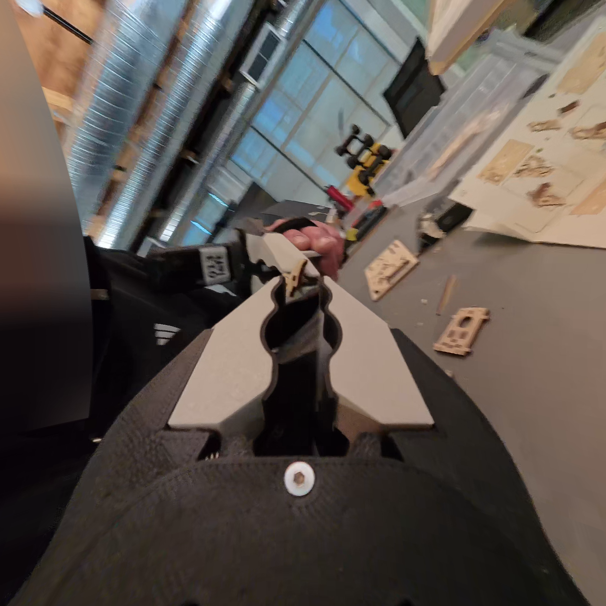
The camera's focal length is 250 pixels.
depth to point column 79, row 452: 22 centimeters.
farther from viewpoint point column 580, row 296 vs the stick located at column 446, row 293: The stick located at column 446, row 293.
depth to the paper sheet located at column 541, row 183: 22 centimeters.
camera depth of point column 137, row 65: 220 centimeters.
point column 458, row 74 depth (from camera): 390 centimeters.
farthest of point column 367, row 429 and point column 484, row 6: Point column 484, row 6.
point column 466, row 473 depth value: 5 centimeters.
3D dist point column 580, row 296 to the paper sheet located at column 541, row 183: 12 centimeters.
